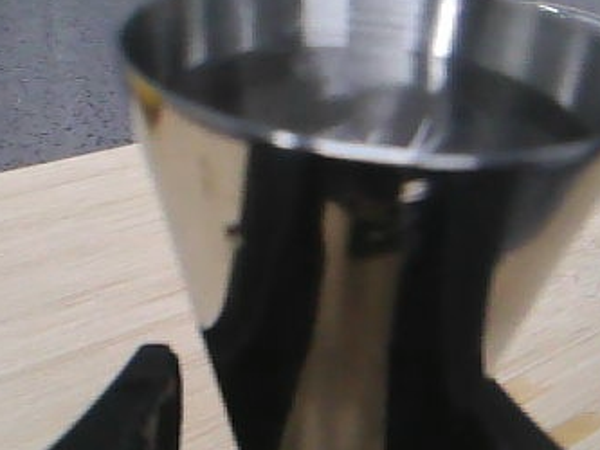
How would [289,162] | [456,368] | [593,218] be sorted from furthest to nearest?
[593,218] → [456,368] → [289,162]

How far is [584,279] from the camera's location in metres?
0.263

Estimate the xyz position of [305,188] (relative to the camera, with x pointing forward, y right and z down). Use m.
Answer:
(0.063, 0.000, -0.003)

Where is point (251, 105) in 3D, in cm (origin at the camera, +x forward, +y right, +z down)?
(9.4, -0.5, -1.3)

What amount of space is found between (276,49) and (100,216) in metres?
0.187

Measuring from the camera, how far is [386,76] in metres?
0.102

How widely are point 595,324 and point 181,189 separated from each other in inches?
7.75

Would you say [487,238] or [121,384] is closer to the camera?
[487,238]

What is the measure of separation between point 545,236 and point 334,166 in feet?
0.073

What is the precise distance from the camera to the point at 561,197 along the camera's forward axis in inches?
2.77

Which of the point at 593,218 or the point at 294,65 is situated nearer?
the point at 294,65

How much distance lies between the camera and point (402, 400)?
83 millimetres

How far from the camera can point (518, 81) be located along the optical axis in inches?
3.90

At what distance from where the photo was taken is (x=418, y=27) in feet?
0.336

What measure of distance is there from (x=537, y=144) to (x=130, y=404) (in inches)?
2.02

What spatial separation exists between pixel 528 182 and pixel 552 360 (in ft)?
0.571

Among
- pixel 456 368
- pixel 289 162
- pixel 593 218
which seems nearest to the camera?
pixel 289 162

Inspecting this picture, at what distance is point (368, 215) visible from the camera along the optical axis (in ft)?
0.207

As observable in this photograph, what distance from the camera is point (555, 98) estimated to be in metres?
0.097

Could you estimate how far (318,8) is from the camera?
102mm

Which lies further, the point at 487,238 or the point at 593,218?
the point at 593,218

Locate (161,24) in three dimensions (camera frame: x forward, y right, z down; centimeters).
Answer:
(8.6, -1.4, -2.0)

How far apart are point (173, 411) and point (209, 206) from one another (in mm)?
42
